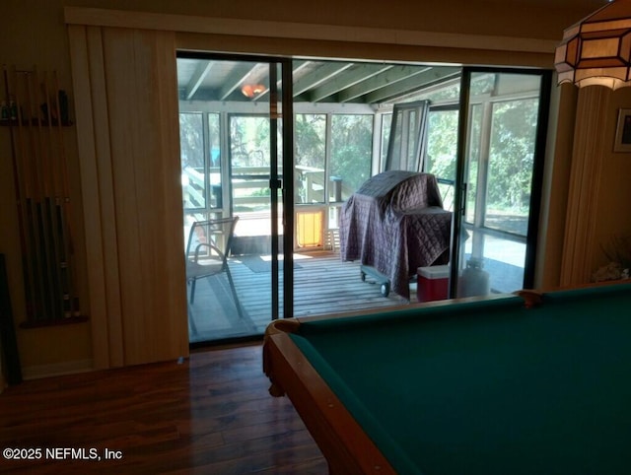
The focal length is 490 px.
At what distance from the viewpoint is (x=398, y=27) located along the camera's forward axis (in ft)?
11.2

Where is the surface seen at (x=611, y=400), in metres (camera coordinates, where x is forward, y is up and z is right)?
(1.37, -0.45, 0.82)

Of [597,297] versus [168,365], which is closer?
[597,297]

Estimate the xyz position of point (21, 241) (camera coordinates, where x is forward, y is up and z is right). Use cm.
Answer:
(294, -3, -175)

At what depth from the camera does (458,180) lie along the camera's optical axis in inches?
158

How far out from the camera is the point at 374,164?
7.42 m

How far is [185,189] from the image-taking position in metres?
3.39

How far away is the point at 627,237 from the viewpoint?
169 inches

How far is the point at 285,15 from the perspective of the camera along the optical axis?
3.18 m

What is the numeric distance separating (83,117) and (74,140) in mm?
157

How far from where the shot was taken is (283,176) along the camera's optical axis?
3.56m

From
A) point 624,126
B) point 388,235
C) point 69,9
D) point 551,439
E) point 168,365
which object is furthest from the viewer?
point 388,235

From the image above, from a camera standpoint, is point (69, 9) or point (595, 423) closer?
point (595, 423)

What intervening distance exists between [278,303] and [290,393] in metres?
2.30

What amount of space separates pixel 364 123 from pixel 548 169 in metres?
3.63

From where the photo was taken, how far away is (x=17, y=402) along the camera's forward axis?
281 centimetres

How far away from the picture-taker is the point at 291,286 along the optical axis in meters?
3.76

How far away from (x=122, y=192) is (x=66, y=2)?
111 cm

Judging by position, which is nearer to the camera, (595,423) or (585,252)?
(595,423)

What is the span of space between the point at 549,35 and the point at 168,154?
3018 mm

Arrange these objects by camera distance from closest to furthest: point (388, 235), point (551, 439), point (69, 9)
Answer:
point (551, 439) → point (69, 9) → point (388, 235)

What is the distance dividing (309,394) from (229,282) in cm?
249

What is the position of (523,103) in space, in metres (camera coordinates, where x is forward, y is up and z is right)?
(4.06, 1.10, 1.71)
